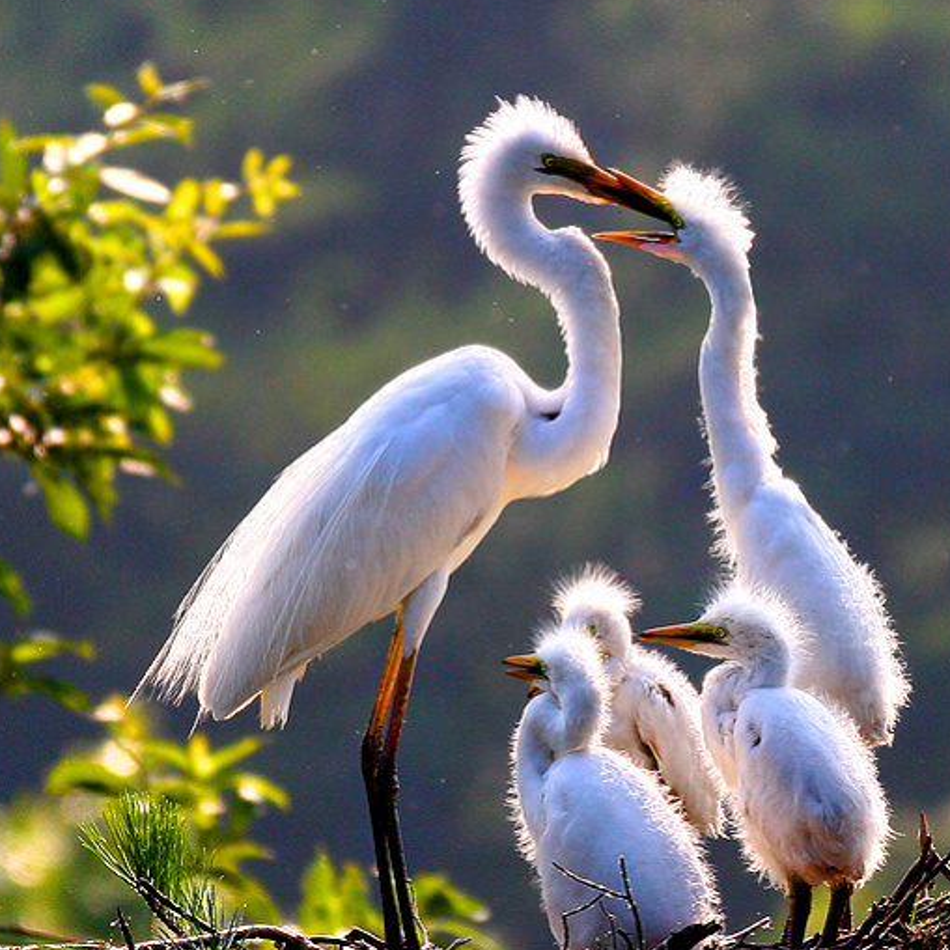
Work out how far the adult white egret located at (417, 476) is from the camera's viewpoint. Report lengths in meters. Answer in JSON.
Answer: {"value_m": 2.23}
